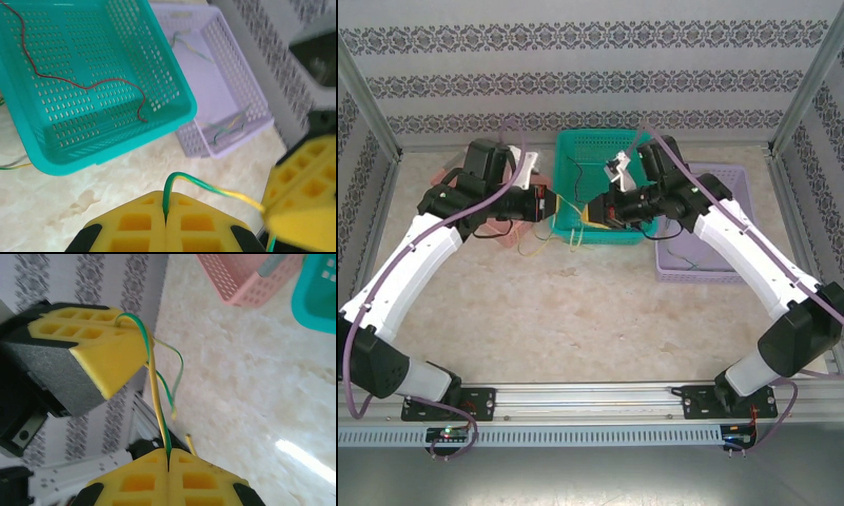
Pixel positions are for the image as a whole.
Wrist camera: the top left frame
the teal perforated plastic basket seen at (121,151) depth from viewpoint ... 10.8 inches
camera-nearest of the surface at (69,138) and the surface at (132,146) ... the surface at (132,146)
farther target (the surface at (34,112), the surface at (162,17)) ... the surface at (162,17)
